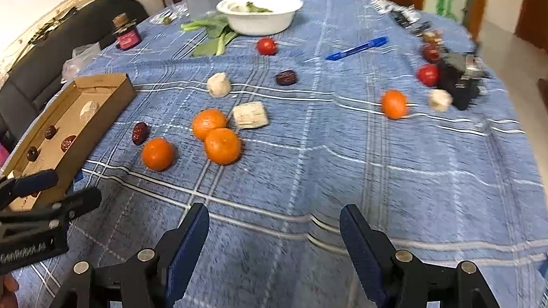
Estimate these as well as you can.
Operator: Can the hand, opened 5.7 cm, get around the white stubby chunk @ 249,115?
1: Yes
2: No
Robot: 1
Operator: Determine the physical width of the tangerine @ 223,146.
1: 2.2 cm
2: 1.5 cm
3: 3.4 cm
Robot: 3
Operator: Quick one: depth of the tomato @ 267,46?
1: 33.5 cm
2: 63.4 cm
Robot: 1
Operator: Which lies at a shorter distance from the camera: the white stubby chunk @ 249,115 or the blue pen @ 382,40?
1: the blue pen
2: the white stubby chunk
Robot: 2
